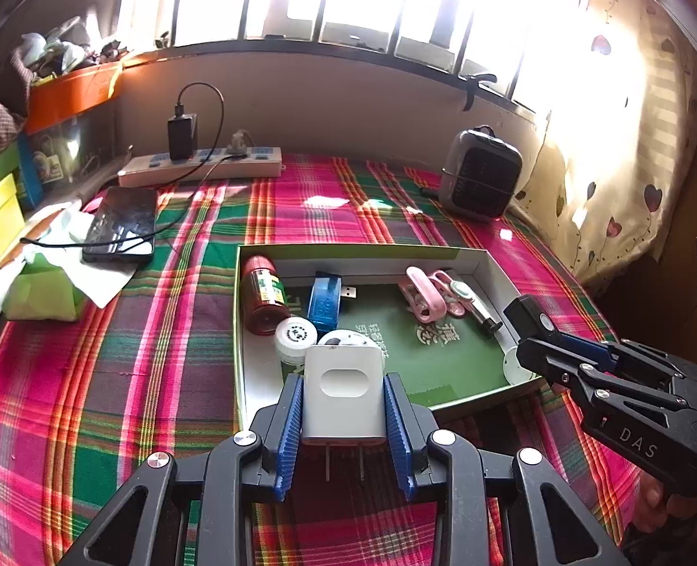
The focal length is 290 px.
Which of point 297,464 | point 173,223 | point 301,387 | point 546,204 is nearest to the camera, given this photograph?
point 301,387

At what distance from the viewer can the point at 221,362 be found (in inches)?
6.88

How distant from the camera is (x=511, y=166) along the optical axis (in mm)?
359

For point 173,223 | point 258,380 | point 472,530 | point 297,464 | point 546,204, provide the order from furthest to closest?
point 546,204
point 173,223
point 258,380
point 297,464
point 472,530

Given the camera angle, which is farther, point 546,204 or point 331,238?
point 546,204

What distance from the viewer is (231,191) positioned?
0.343 metres

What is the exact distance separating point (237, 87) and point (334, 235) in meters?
0.379

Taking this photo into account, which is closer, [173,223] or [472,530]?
[472,530]

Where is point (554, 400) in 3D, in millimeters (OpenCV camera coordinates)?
(185, 100, 199)

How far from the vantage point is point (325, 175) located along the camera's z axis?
432 millimetres

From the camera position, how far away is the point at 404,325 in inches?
9.02

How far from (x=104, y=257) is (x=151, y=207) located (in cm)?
10.9

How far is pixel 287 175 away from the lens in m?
0.411

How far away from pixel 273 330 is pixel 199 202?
0.740 feet

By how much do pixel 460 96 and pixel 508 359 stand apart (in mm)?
526

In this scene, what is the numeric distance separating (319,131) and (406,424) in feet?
1.776

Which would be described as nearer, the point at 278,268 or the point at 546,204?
the point at 278,268

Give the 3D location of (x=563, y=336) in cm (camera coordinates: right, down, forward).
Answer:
(13.8, 3.1, 14.8)

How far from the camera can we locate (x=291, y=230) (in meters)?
0.299

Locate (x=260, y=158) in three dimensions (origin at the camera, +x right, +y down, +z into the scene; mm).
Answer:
(-125, -182, 382)

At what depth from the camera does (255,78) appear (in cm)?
41.8

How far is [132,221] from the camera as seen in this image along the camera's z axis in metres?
0.242

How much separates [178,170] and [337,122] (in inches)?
11.83
